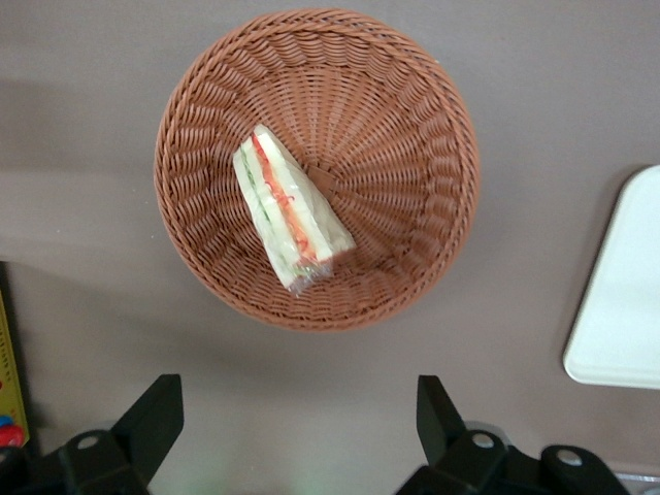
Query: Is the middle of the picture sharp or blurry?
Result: The middle of the picture looks fairly sharp, with fine details easy to make out.
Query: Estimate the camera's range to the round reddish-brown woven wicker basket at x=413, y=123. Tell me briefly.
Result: The round reddish-brown woven wicker basket at x=413, y=123 sits about 38.1 cm away.
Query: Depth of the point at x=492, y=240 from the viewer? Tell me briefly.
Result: Looks like 43.4 cm.
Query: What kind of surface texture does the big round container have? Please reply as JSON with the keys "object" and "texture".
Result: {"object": "basket", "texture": "woven"}
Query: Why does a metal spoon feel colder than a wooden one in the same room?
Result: Metal conducts heat away from your hand faster than wood does, so it feels colder even at the same temperature.
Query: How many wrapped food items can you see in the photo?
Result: Just one
